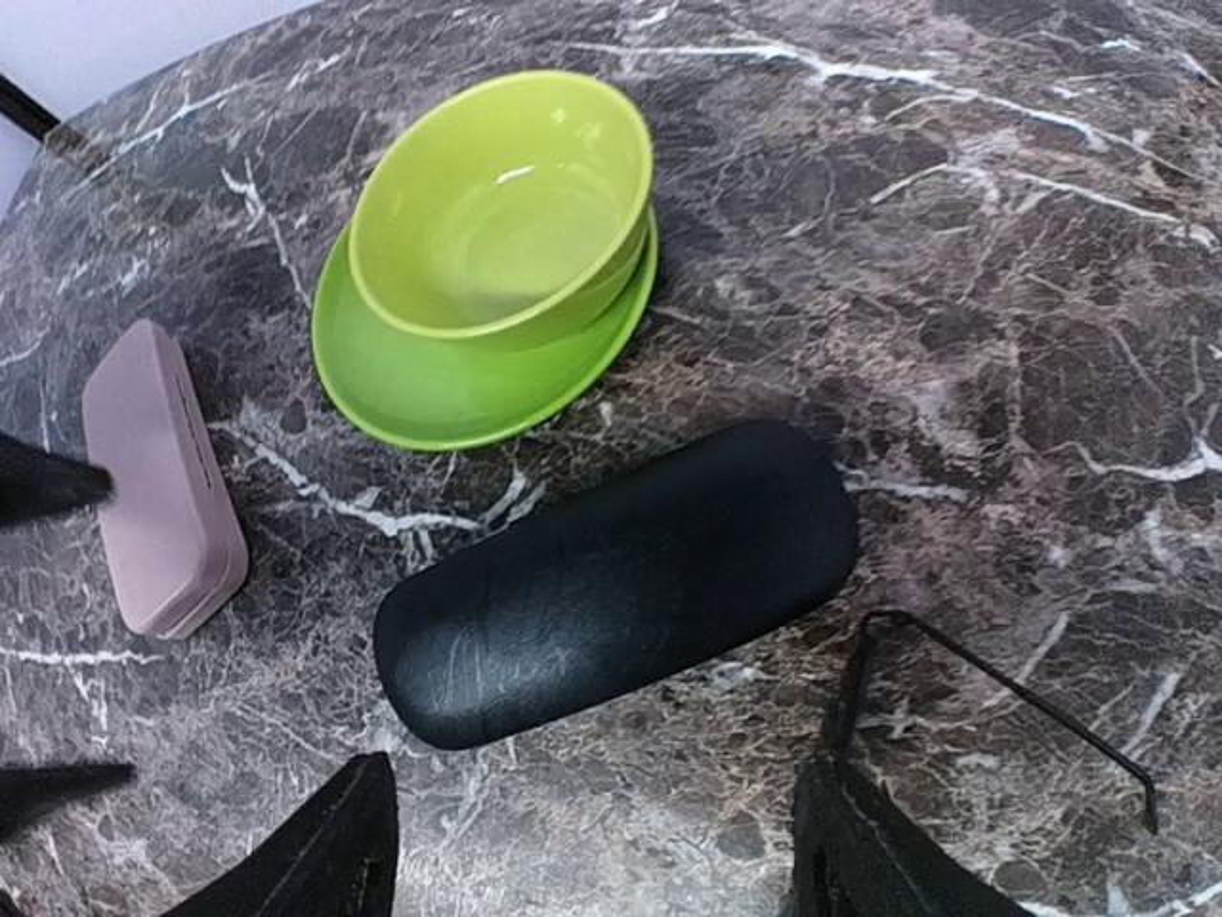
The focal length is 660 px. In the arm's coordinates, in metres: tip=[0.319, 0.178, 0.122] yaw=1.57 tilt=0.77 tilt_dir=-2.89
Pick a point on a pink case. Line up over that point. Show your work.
Pink case: pixel (172, 533)
Going straight down, the gripper lands at: (681, 718)
Offset right in the picture: about -0.209 m
Offset up in the picture: about 0.063 m
Picture right, in the arm's axes = (cos(yaw), sin(yaw)) = (cos(1.57), sin(1.57)) = (0.001, 1.000)
Picture up, in the arm's axes = (-sin(yaw), cos(yaw)) = (-1.000, 0.001)
Move = offset right * picture right + offset up * picture up = -0.209 * (0.001, 1.000) + 0.063 * (-1.000, 0.001) = (-0.063, -0.209) m
Goal = tip + move = (0.319, 0.178) + (-0.063, -0.209) = (0.256, -0.031) m
Length of the move = sqrt((-0.063)^2 + (-0.209)^2) = 0.218 m
Lined up to begin with (within 0.02 m)? 0.218 >= 0.02, so no
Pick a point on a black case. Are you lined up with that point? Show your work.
Black case: pixel (673, 564)
Going straight down, the gripper lands at: (681, 718)
Offset right in the picture: about 0.003 m
Offset up in the picture: about 0.046 m
Picture right, in the arm's axes = (cos(yaw), sin(yaw)) = (cos(1.57), sin(1.57)) = (0.001, 1.000)
Picture up, in the arm's axes = (-sin(yaw), cos(yaw)) = (-1.000, 0.001)
Move = offset right * picture right + offset up * picture up = 0.003 * (0.001, 1.000) + 0.046 * (-1.000, 0.001) = (-0.046, 0.003) m
Goal = tip + move = (0.319, 0.178) + (-0.046, 0.003) = (0.273, 0.181) m
Length of the move = sqrt((-0.046)^2 + 0.003^2) = 0.046 m
Lined up (within 0.02 m)? 0.046 >= 0.02, so no
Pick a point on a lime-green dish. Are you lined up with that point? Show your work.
Lime-green dish: pixel (503, 218)
Going straight down, the gripper lands at: (681, 718)
Offset right in the picture: about -0.061 m
Offset up in the picture: about 0.190 m
Picture right, in the arm's axes = (cos(yaw), sin(yaw)) = (cos(1.57), sin(1.57)) = (0.001, 1.000)
Picture up, in the arm's axes = (-sin(yaw), cos(yaw)) = (-1.000, 0.001)
Move = offset right * picture right + offset up * picture up = -0.061 * (0.001, 1.000) + 0.190 * (-1.000, 0.001) = (-0.190, -0.061) m
Goal = tip + move = (0.319, 0.178) + (-0.190, -0.061) = (0.129, 0.117) m
Length of the move = sqrt((-0.190)^2 + (-0.061)^2) = 0.200 m
Lined up (within 0.02 m)? 0.200 >= 0.02, so no
